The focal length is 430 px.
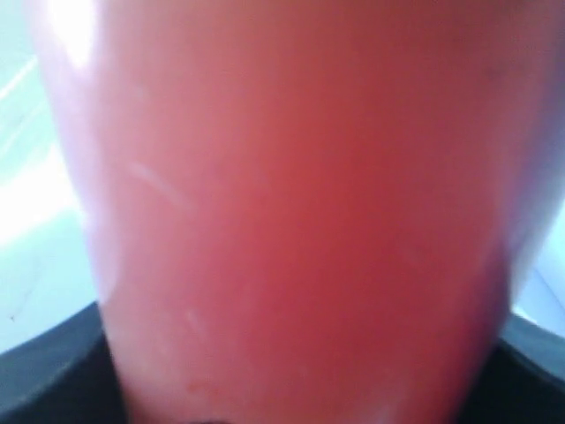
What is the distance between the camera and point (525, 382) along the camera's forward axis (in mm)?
72

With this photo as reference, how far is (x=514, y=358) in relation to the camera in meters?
0.07

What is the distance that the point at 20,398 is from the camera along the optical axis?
6.2 cm

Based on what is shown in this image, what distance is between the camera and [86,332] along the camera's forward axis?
83 millimetres

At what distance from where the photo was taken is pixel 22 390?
0.209 ft

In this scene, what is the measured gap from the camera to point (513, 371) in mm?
74

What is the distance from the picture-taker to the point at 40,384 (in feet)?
0.21

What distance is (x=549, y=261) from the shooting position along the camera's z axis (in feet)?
1.50

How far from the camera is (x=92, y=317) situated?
3.55 inches
